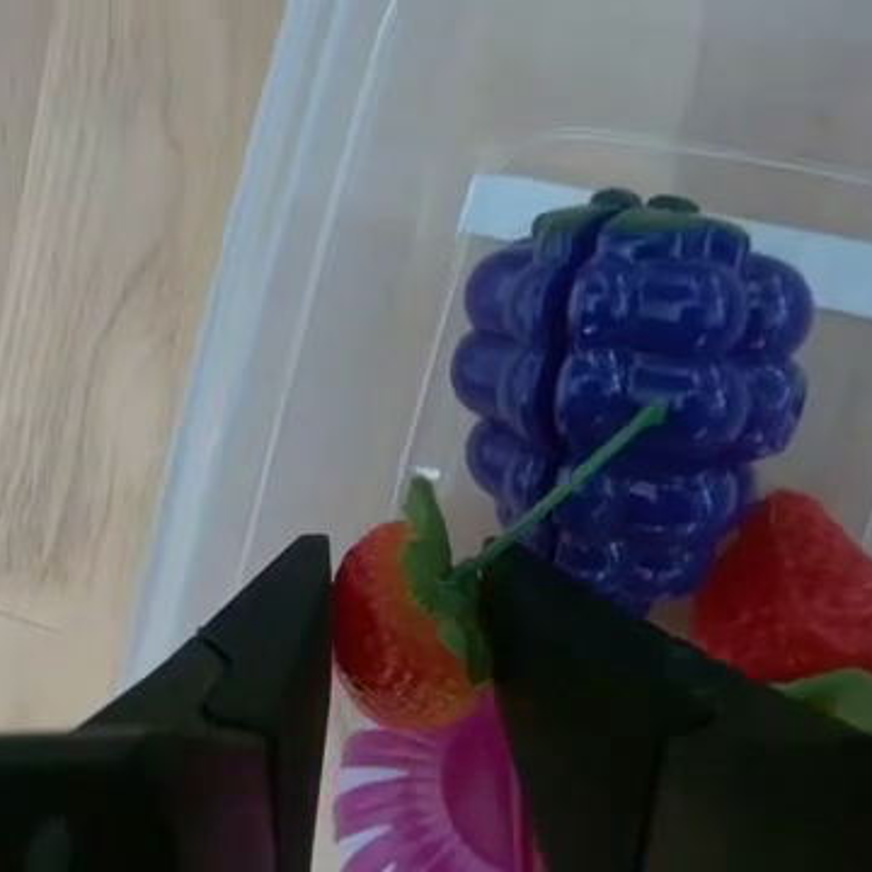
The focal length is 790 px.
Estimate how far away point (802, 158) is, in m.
0.132
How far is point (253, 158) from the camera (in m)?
0.164
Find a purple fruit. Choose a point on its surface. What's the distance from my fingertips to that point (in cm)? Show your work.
Where the fingertips would meet: pixel (417, 580), depth ≈ 11.0 cm
Purple fruit: pixel (664, 306), depth ≈ 9.5 cm
Forward = object depth - fingertip depth = 9.5 - 11.0 = -1.5 cm
Right of the fingertips ≈ 2.9 cm
Down from the fingertips ≈ -3.6 cm
Distance = √(forward² + right² + down²) = √((-1.5)² + 2.9² + (-3.6)²) = 4.9 cm
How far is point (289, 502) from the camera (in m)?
0.161
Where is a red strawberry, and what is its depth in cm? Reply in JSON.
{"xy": [805, 606], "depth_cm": 10.3}
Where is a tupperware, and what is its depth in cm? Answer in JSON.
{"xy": [827, 117], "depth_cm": 13.1}
